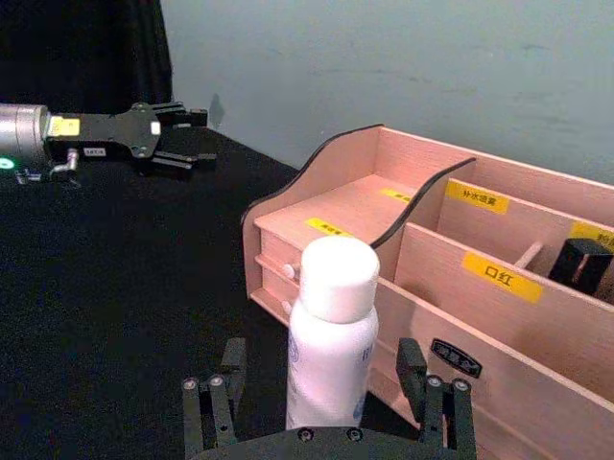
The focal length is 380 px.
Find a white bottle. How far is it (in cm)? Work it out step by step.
Pixel: (333, 316)
Edge pixels: (289, 332), (376, 335)
Span in pixels = sqrt((376 - 289)**2 + (335 - 332)**2) = 87 px
Physical span ~ 4.1 cm
Distance from the camera = focal length * physical span / span in pixels = 380 * 4.1 / 87 = 17.9 cm
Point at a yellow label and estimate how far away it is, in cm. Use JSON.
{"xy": [508, 280], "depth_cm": 23.7}
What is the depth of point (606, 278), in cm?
23.8
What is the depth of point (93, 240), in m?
0.440
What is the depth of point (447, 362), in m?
0.223
